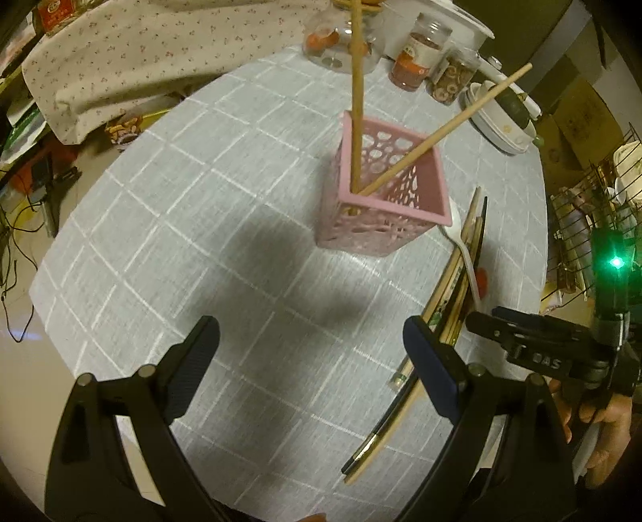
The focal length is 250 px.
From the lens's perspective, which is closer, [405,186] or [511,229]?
[405,186]

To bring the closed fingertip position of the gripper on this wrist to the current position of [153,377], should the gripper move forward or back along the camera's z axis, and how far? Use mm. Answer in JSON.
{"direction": "back", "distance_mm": 66}

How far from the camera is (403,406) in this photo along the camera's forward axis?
0.608ft

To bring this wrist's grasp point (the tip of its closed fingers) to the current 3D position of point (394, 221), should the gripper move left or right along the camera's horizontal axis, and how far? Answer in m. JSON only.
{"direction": "right", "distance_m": 0.055}

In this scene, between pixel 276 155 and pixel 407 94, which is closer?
pixel 276 155

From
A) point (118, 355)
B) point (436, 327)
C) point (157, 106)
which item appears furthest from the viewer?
point (157, 106)

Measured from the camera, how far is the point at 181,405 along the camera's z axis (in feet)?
0.222

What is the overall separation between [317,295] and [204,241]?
0.112 metres

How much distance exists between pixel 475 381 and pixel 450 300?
189 mm

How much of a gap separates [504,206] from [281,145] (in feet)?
1.129

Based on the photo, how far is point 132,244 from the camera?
0.634 ft

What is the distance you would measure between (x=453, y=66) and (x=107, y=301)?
57.6 cm

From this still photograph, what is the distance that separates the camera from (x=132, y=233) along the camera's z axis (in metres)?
0.196

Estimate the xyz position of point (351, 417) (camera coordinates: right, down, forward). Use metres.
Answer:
(0.037, 0.148, 0.184)

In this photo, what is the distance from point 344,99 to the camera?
11.54 inches

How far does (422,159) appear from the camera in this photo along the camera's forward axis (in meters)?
0.171

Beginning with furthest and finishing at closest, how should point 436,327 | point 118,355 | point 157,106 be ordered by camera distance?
1. point 157,106
2. point 436,327
3. point 118,355

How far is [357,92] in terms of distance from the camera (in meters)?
0.130

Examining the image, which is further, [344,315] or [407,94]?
[407,94]

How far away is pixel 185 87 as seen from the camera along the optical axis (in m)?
0.435

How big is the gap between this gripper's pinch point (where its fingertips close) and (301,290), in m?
0.081

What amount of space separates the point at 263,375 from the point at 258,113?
28.3 cm

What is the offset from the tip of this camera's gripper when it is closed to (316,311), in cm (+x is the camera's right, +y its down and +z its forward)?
(0.6, 1.5, 7.8)

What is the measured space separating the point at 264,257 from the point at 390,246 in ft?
0.356

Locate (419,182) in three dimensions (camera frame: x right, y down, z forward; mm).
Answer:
(85, -55, 174)

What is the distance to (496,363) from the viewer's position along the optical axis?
220 mm

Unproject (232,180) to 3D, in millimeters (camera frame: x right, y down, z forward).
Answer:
(-76, -72, 229)
